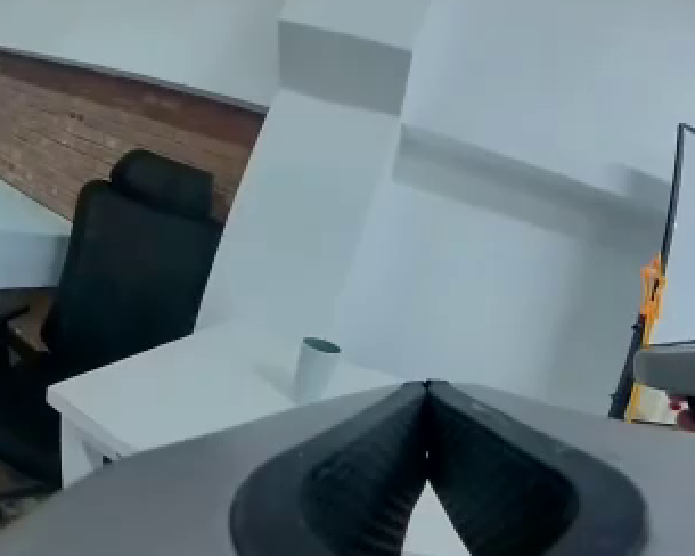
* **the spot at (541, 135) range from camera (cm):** 88.0
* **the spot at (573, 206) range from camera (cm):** 101.5
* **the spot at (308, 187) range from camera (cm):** 98.1
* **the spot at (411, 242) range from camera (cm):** 112.0
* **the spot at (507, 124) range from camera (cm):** 89.4
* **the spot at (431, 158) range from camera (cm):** 109.0
